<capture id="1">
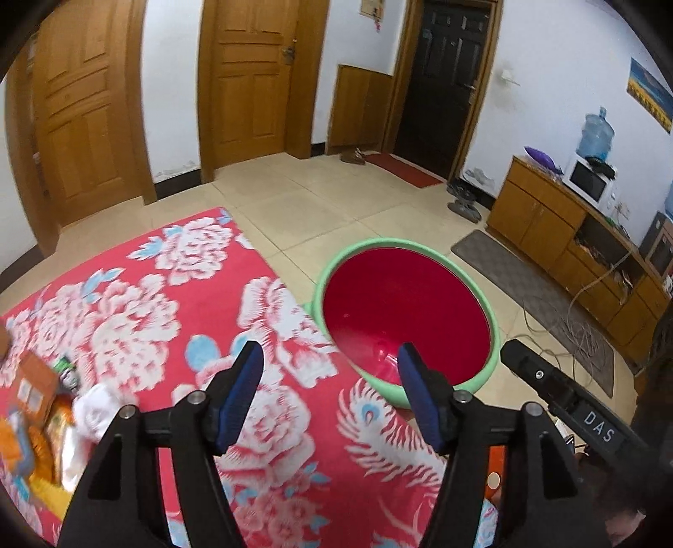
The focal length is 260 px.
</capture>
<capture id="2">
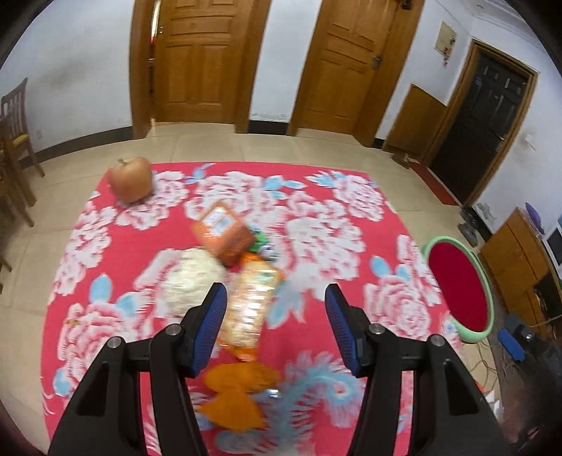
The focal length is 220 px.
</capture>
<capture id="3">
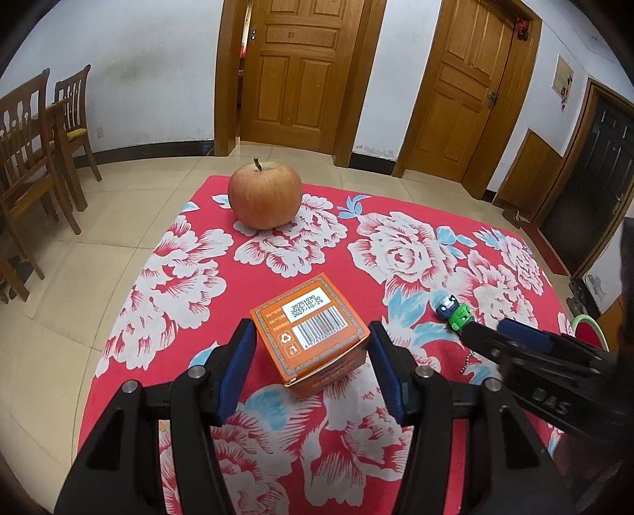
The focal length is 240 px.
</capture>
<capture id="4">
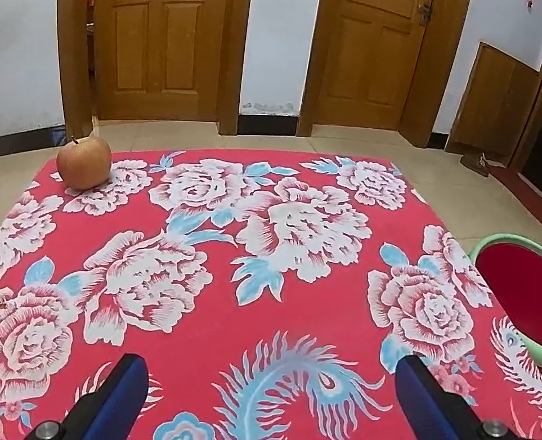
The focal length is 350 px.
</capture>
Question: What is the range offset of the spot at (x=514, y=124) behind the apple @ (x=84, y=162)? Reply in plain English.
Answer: How much farther the spot at (x=514, y=124) is than the apple @ (x=84, y=162) from the camera: 184.7cm.

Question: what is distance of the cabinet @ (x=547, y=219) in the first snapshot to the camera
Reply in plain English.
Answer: The distance between the camera and the cabinet @ (x=547, y=219) in the first snapshot comes out to 114.7cm.

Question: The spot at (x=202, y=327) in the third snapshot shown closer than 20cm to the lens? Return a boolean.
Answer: true

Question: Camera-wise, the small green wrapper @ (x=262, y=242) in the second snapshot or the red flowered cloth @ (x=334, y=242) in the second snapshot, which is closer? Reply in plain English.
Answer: The small green wrapper @ (x=262, y=242) in the second snapshot and the red flowered cloth @ (x=334, y=242) in the second snapshot differ in depth, and the closer of them is the small green wrapper.

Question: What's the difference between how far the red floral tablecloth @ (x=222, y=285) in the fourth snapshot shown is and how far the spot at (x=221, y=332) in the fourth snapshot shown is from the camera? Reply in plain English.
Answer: The front-to-back separation from the spot at (x=221, y=332) in the fourth snapshot shown back to the red floral tablecloth @ (x=222, y=285) in the fourth snapshot shown is 4.0cm.

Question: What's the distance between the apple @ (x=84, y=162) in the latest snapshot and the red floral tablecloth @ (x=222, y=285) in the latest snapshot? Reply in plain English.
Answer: The real-world distance between the apple @ (x=84, y=162) in the latest snapshot and the red floral tablecloth @ (x=222, y=285) in the latest snapshot is approximately 22.7cm.

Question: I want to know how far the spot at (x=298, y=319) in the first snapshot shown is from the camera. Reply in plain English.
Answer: The spot at (x=298, y=319) in the first snapshot shown appears at a camera distance of 24.8cm.

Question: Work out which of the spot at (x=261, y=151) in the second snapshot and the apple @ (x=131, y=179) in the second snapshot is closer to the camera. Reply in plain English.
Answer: Checking the spot at (x=261, y=151) in the second snapshot against the apple @ (x=131, y=179) in the second snapshot, the one with less depth is the apple @ (x=131, y=179) in the second snapshot.

